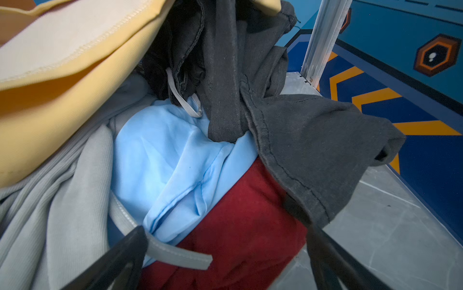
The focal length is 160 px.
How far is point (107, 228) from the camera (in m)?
0.10
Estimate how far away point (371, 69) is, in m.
0.30
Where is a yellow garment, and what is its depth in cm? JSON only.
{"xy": [52, 94], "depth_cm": 11.4}
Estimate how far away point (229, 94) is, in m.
0.15
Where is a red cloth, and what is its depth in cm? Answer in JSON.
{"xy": [253, 238], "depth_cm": 13.0}
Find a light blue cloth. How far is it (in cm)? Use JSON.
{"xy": [176, 171], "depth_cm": 12.1}
